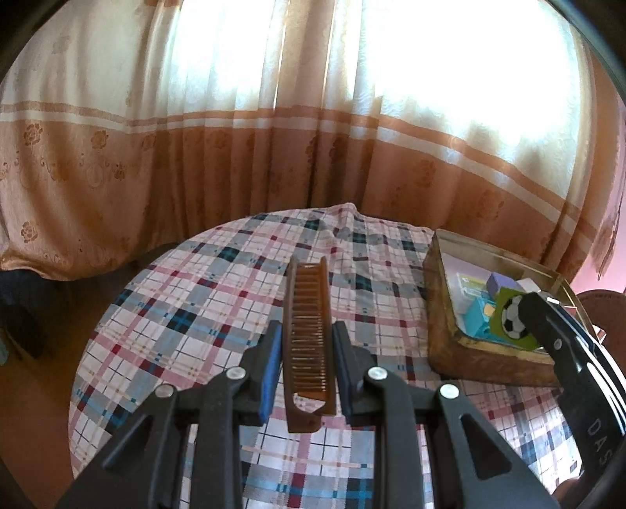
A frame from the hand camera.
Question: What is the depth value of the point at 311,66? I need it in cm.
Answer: approximately 44.7 cm

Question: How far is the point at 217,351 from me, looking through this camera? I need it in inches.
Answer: approximately 6.9 in

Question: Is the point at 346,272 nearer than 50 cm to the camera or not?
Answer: yes

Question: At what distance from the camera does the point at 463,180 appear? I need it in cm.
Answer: approximately 44.8 cm

